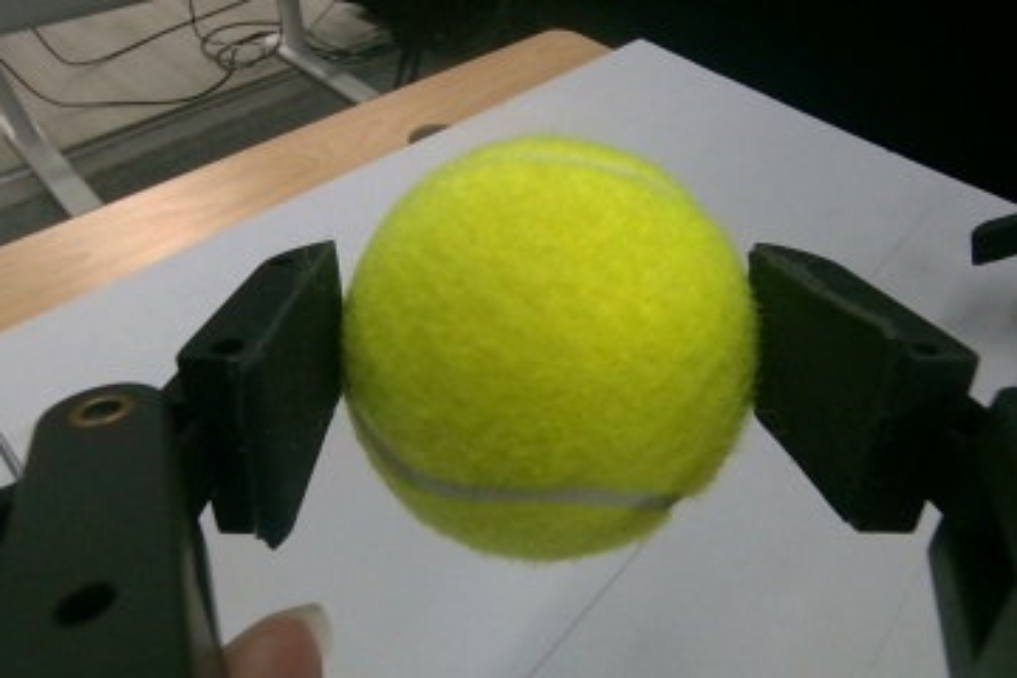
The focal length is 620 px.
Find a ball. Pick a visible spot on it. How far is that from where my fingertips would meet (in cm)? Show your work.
Where the fingertips would meet: pixel (530, 312), depth ≈ 10.8 cm
Ball: pixel (546, 346), depth ≈ 6.6 cm
Ahead = object depth − fingertip depth = 6.6 − 10.8 = -4.2 cm
Right of the fingertips ≈ 0.0 cm
Down from the fingertips ≈ 0.5 cm
Distance = √(ahead² + right² + down²) = √((-4.2)² + 0.0² + 0.5²) = 4.2 cm
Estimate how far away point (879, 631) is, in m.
0.24
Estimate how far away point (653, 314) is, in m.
0.07
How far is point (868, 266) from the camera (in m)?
0.40
